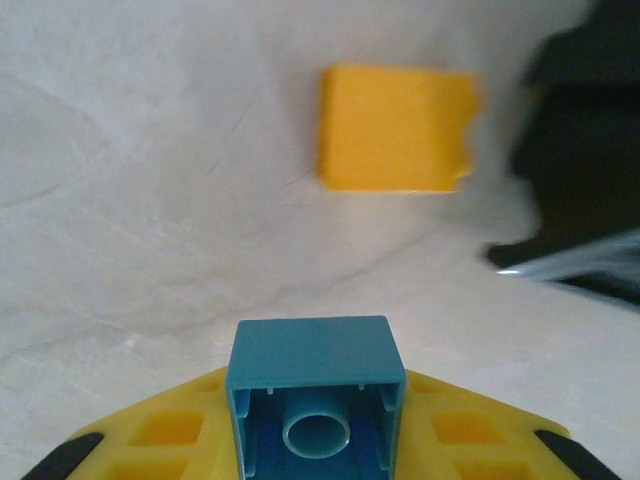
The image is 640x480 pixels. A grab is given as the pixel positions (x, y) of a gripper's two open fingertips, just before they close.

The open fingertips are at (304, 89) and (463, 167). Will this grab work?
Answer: No

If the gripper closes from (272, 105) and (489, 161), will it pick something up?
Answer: No

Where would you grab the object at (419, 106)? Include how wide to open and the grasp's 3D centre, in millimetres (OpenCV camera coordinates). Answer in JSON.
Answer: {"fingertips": [[381, 220], [399, 26]], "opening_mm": 54, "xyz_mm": [22, -32, 113]}

